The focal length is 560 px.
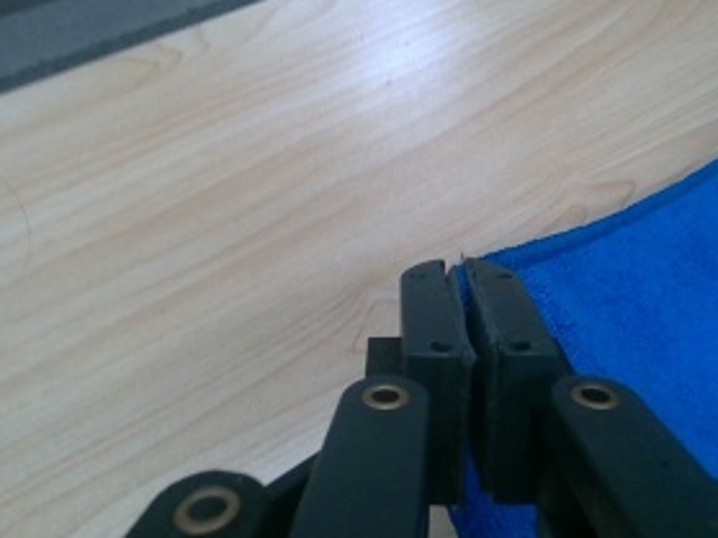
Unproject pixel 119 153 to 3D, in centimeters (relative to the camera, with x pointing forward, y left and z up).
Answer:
(23.1, 9.6, 4.6)

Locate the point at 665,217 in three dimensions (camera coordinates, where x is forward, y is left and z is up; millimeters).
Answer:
(205, -117, 20)

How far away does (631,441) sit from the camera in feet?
0.202

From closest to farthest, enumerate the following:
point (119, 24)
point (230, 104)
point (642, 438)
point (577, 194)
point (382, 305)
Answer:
point (642, 438) < point (382, 305) < point (577, 194) < point (230, 104) < point (119, 24)

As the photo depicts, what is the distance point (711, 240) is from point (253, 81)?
0.657ft

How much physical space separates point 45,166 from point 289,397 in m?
0.142

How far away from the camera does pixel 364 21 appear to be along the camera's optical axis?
274 mm

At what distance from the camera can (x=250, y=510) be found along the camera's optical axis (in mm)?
59

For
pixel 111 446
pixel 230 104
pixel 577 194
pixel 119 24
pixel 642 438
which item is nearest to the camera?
pixel 642 438

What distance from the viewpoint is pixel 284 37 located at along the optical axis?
0.269 m

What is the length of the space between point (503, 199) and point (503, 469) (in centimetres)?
14.7

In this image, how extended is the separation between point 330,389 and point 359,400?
0.339 ft

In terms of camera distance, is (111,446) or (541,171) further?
(541,171)

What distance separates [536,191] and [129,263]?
15.3 cm

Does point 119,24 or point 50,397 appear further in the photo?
point 119,24

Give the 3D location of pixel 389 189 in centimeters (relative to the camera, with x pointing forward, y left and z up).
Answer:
(21.7, -1.2, 3.1)

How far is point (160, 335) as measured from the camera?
187 mm

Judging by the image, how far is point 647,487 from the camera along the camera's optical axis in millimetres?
54

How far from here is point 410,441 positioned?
2.53 inches

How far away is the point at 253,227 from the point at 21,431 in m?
0.096

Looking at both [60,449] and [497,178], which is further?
[497,178]

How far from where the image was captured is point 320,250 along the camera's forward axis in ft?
0.664

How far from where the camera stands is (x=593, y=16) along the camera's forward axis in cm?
27.2
